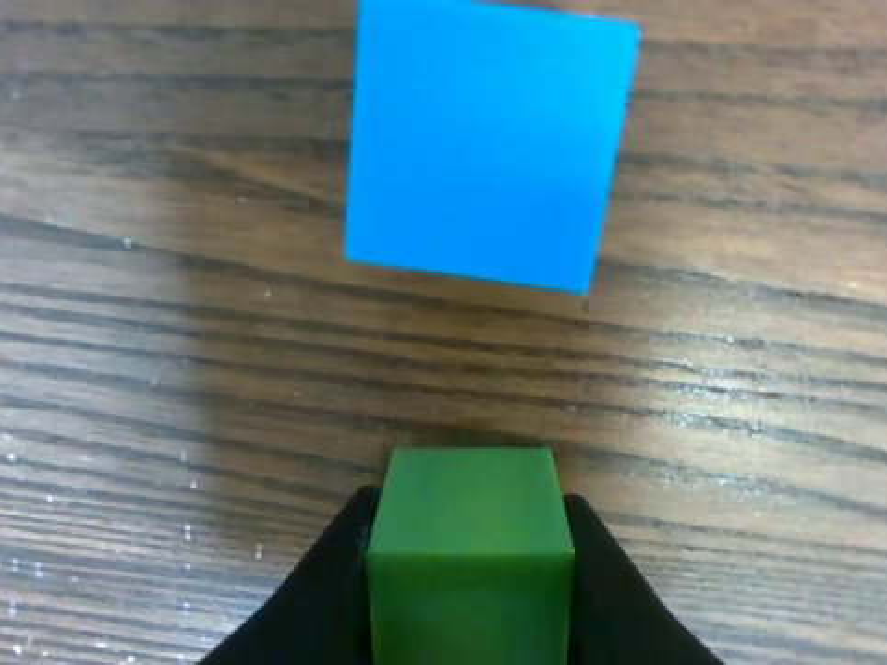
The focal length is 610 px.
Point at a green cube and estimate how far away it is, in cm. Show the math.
Location: (468, 545)
Endpoints: (366, 556), (573, 556)
Apparent size = 573 − 366 = 207 px
Actual size ≈ 2.6 cm
Depth = focal length × actual size / apparent size = 610 × 2.6 / 207 = 7.7 cm
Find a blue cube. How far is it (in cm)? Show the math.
Location: (494, 82)
Endpoints: (354, 122), (614, 158)
Apparent size = √((614 − 354)² + (158 − 122)²) = 262 px
Actual size ≈ 2.7 cm
Depth = focal length × actual size / apparent size = 610 × 2.7 / 262 = 6.3 cm
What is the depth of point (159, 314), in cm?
9.5
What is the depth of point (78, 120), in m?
0.087
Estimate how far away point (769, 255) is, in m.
0.088
